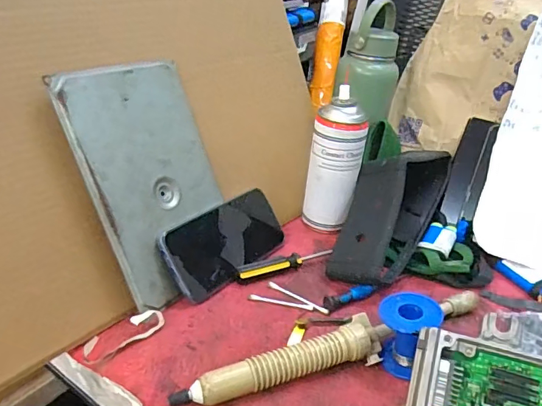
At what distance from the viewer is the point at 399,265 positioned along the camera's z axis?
0.515 meters

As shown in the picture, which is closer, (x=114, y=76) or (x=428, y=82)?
(x=114, y=76)

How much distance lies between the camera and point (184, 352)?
15.40 inches

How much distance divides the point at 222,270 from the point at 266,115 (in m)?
0.227

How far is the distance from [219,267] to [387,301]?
18.1cm

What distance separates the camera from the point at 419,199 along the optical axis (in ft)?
1.925

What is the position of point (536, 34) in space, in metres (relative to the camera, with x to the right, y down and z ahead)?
(0.330, -0.209, 0.555)

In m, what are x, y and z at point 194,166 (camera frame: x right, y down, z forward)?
(-0.085, -0.040, 0.494)

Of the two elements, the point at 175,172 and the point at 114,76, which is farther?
the point at 175,172

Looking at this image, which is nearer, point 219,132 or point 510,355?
point 510,355

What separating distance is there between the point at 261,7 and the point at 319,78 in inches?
7.76

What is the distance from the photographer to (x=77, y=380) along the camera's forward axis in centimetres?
45.3

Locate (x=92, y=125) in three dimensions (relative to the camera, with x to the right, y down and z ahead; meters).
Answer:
(-0.163, -0.071, 0.409)

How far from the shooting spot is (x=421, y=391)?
0.268 m

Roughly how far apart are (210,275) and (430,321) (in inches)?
8.72

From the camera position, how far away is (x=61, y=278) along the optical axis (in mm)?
405

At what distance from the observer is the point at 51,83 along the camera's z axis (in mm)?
386

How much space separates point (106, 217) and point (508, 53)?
53.4 centimetres

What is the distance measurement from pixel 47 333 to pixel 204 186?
0.213 m

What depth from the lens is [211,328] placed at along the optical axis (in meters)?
0.419

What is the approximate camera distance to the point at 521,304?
49.5 cm

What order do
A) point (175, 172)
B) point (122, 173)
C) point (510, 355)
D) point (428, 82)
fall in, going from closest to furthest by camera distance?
point (510, 355), point (122, 173), point (175, 172), point (428, 82)

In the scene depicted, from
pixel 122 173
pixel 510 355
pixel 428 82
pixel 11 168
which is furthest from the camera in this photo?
pixel 428 82
